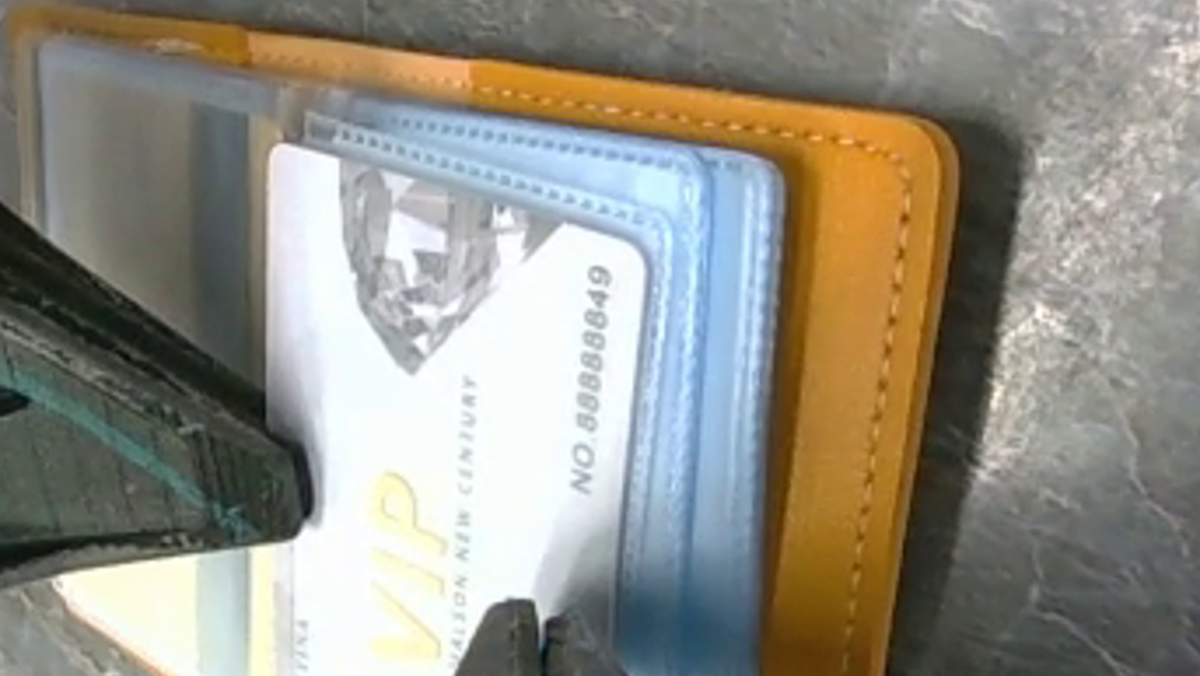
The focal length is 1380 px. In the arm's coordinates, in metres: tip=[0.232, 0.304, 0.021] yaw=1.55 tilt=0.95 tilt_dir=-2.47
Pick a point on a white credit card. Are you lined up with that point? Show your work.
White credit card: at (453, 330)
Where the gripper would land, going straight down: (620, 606)
Gap right in the image ≈ -0.015 m
Gap up in the image ≈ 0.033 m
Image right, in the arm's axes = (cos(yaw), sin(yaw)) = (cos(1.55), sin(1.55)) = (0.021, 1.000)
Image up, in the arm's axes = (-sin(yaw), cos(yaw)) = (-1.000, 0.021)
Move = gap right · image right + gap up · image up = -0.015 · (0.021, 1.000) + 0.033 · (-1.000, 0.021) = (-0.033, -0.014) m
Target = tip + move = (0.232, 0.304) + (-0.033, -0.014) = (0.199, 0.290) m
Distance to move = √((-0.033)² + (-0.014)²) = 0.036 m
Lined up (within 0.02 m)? 0.036 ≥ 0.02, so no
